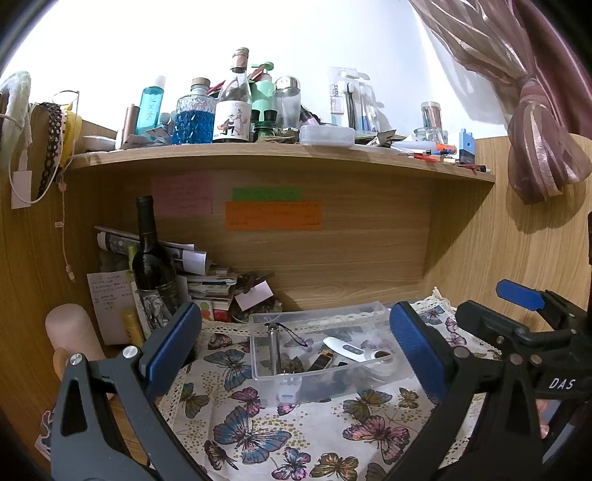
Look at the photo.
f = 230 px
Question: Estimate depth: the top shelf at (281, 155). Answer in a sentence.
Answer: I'd estimate 25.5 cm.

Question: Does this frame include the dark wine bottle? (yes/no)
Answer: Yes.

